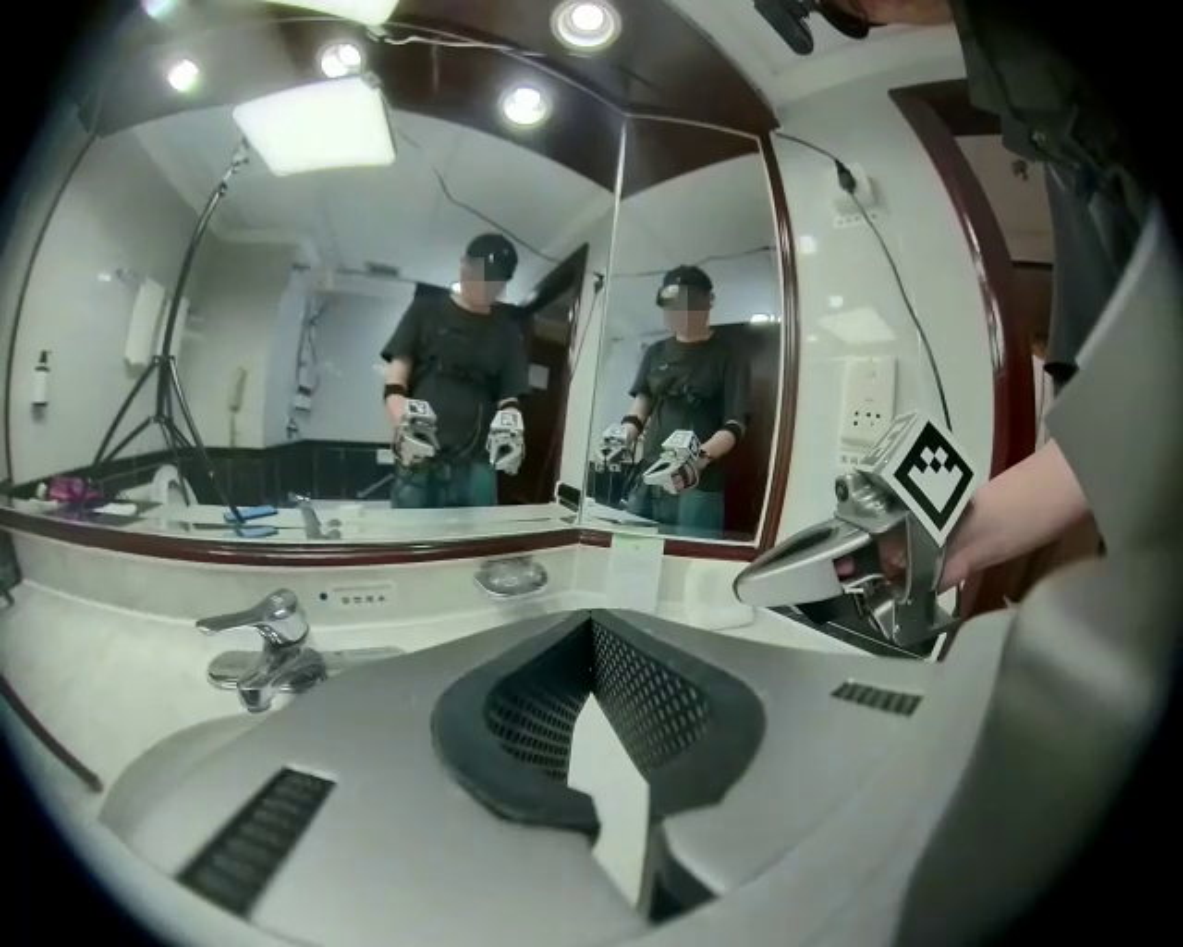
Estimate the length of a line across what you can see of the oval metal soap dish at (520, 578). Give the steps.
Physical size ≈ 10.4 cm
Opposite edges: (477, 582), (545, 573)
Size in the image = √((545 − 477)² + (582 − 573)²) = 69 px
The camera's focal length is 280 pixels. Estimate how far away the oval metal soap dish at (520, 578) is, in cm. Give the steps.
Distance from the camera = focal length × physical size ÷ size in the image = 280 × 10.4 ÷ 69 = 42.2 cm
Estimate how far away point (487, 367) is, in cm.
91.4
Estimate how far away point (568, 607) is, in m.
0.473
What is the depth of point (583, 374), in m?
1.037
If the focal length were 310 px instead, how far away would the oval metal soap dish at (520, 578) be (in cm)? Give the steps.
Distance from the camera = focal length × physical size ÷ size in the image = 310 × 10.4 ÷ 69 = 46.7 cm
